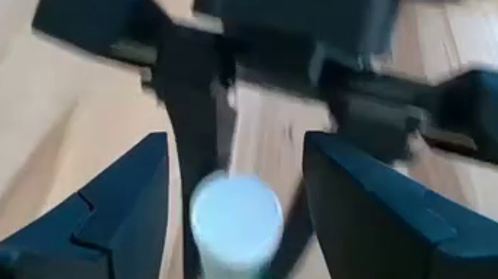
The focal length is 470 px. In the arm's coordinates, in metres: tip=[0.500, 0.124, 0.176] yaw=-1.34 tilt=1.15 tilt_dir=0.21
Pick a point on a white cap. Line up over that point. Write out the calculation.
White cap: pixel (236, 208)
Going straight down, the gripper lands at: (234, 202)
Error right in the image ≈ 0.001 m
Error up in the image ≈ -0.001 m
Image right, in the arm's axes = (cos(yaw), sin(yaw)) = (cos(-1.34), sin(-1.34)) = (0.229, -0.973)
Image up, in the arm's axes = (-sin(yaw), cos(yaw)) = (0.973, 0.229)
Move = error right × image right + error up × image up = 0.001 × (0.229, -0.973) + (-0.001) × (0.973, 0.229) = (-0.001, -0.001) m
New position = tip + move = (0.500, 0.124) + (-0.001, -0.001) = (0.499, 0.123) m
Length of the move = √((-0.001)² + (-0.001)²) = 0.001 m
Already lined up (within 0.02 m)? 0.001 < 0.02, so yes
